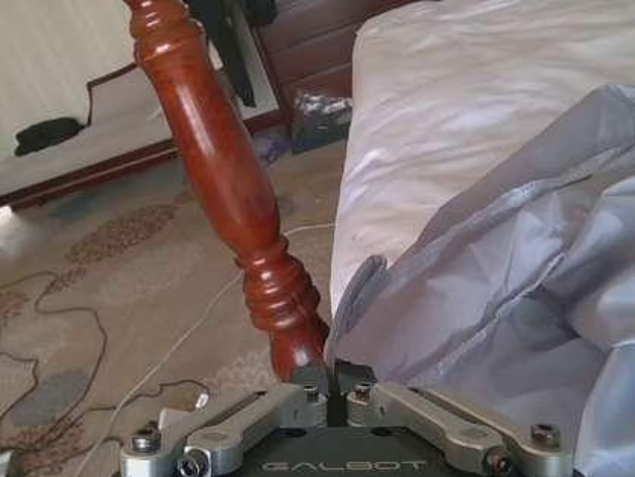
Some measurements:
Need depth of the point at x=31, y=389 from the camera. I need it in feet. Number only. -> 5.9
Checking: how far is the point at x=590, y=9 from my camera right now? I need it in feet. Number only. -> 3.2
Find the depth of the point at x=312, y=186. I need it in feet. Number only. -> 8.5
The point at x=310, y=298 or the point at x=180, y=265: which one is farther away from the camera? -> point at x=180, y=265
